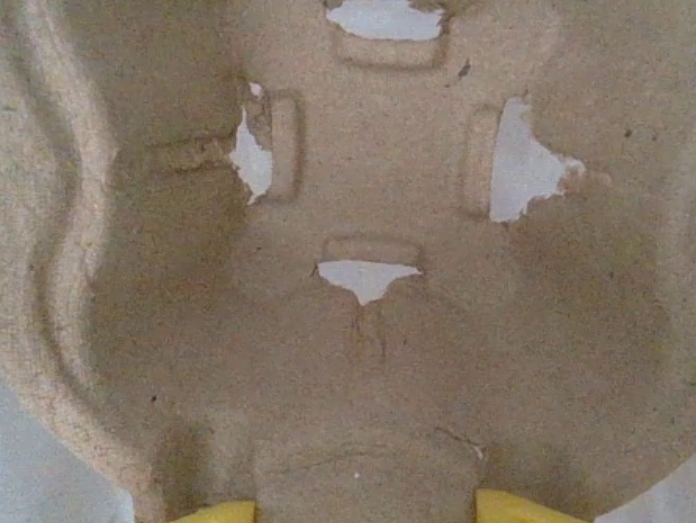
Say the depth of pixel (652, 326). Approx. 3.5 in.
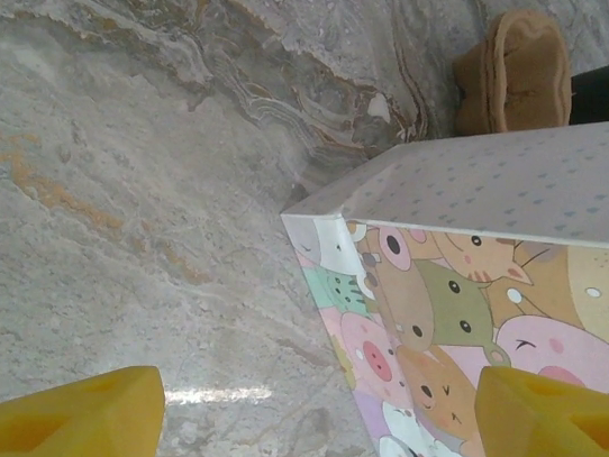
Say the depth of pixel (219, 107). Approx. 9.2 in.
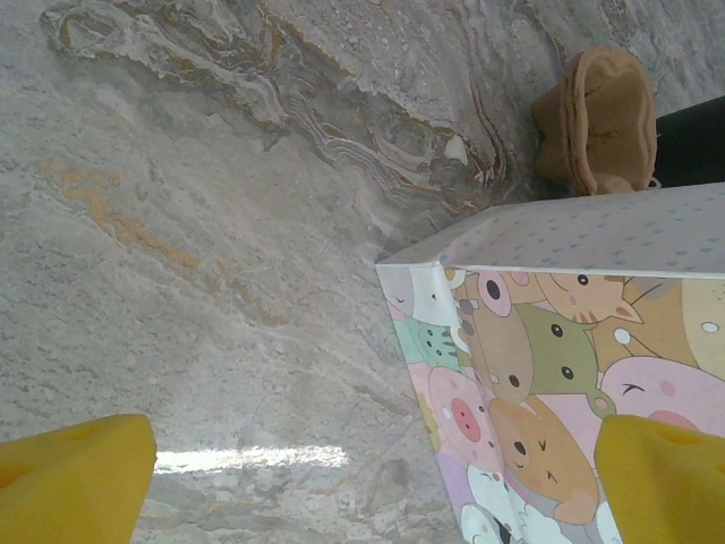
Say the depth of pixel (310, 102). Approx. 9.4 in.
